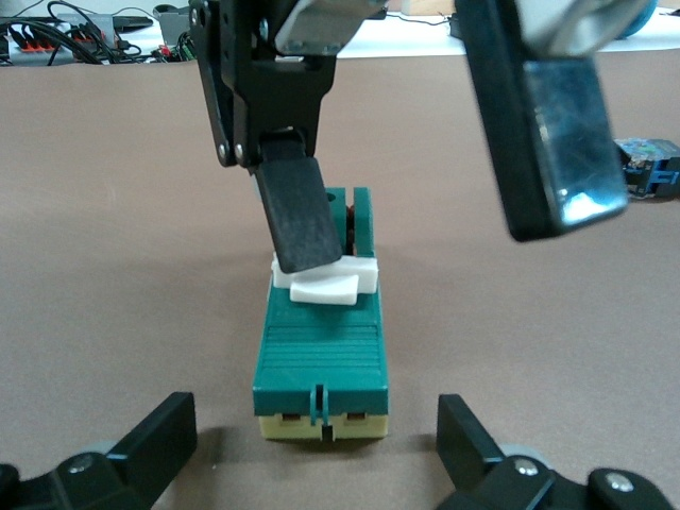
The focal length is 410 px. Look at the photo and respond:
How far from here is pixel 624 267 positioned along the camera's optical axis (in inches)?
8.70

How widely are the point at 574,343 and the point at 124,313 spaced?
20.6 centimetres

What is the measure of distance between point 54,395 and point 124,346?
0.099ft

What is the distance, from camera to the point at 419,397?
0.157 meters

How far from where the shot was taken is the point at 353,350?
5.42 inches

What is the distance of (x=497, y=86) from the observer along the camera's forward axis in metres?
0.088

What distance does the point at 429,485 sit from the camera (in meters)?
0.131

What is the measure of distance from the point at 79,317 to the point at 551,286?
23.3cm

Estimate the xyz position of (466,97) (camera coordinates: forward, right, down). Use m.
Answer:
(0.480, 0.145, -0.190)

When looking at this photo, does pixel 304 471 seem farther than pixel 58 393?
No

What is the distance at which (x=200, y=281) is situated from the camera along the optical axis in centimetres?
21.5

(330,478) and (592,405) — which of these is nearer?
(330,478)

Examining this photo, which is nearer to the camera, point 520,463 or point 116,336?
point 520,463

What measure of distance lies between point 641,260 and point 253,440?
0.725ft

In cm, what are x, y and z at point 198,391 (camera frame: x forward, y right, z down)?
(16.1, -5.7, 5.2)

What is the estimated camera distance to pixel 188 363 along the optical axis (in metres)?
0.172

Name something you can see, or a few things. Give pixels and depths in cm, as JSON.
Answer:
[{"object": "load switch", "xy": [321, 352], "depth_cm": 13.8}, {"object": "white lever", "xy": [326, 281], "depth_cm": 14.8}]

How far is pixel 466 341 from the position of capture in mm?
180
